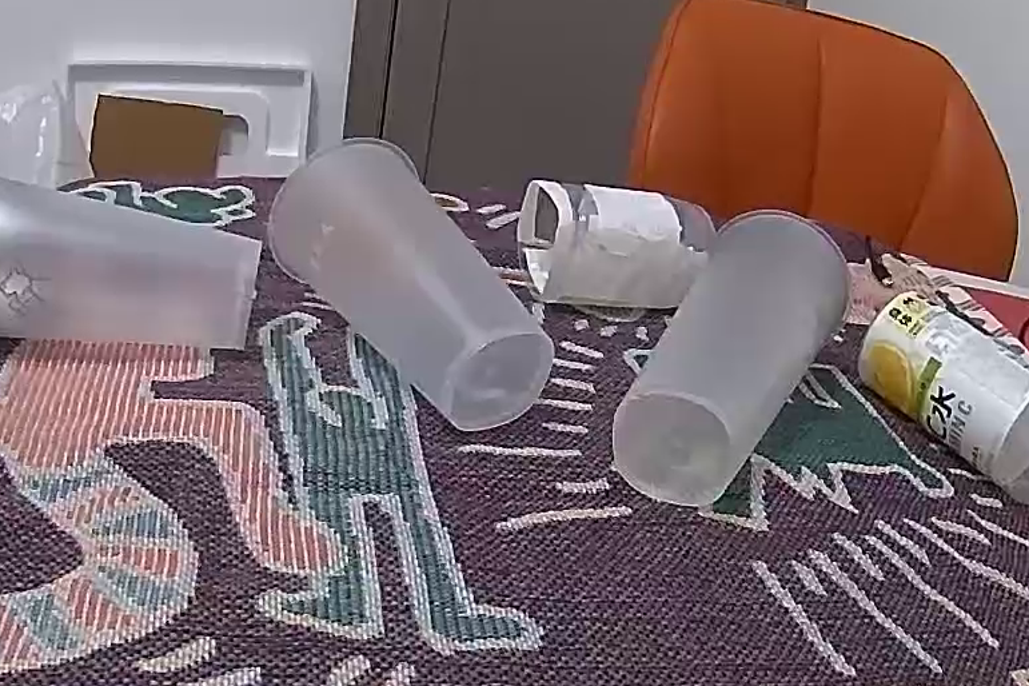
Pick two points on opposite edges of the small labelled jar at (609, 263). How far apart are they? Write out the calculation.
True size ~ 6.6 cm
Edge pixels: (604, 308), (619, 188)
Apparent size = sqrt((619 - 604)**2 + (308 - 188)**2) = 121 px
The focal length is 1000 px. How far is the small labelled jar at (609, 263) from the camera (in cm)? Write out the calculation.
Depth = focal length * true size / apparent size = 1000 * 6.6 / 121 = 54.5 cm
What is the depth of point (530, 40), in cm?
169.5
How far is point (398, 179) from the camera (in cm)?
45.8
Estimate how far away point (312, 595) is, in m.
0.331
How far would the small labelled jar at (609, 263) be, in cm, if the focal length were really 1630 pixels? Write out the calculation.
Depth = focal length * true size / apparent size = 1630 * 6.6 / 121 = 88.9 cm
